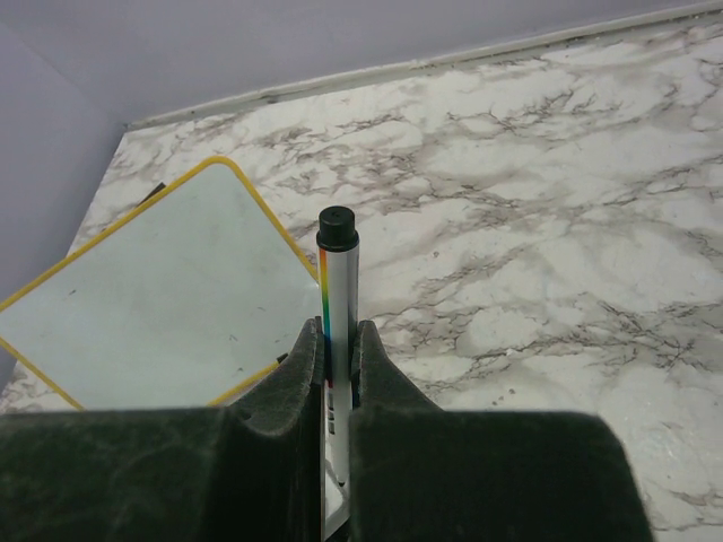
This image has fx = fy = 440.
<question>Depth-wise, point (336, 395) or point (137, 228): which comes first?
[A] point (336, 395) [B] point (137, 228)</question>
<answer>A</answer>
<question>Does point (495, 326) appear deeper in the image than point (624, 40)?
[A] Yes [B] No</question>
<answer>B</answer>
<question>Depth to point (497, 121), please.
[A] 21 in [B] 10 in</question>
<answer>A</answer>
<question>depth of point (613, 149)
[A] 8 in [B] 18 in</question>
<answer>B</answer>
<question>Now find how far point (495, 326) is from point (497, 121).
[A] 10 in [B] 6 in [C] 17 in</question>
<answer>A</answer>
